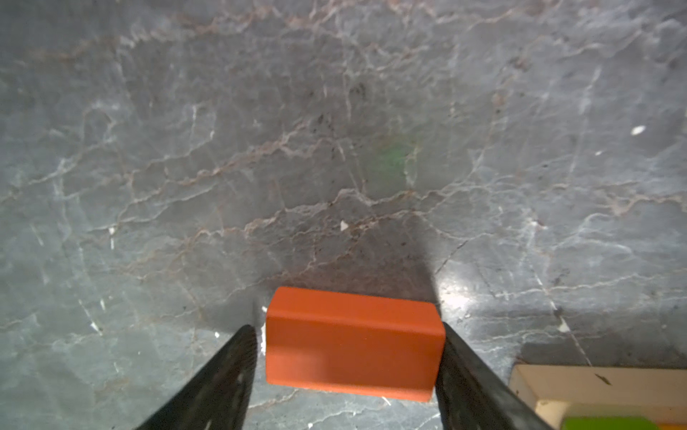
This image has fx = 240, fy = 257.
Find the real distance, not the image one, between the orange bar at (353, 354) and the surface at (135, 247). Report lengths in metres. 0.090 m
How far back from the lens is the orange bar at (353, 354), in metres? 0.080 m
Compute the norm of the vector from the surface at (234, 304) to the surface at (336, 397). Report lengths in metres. 0.060 m
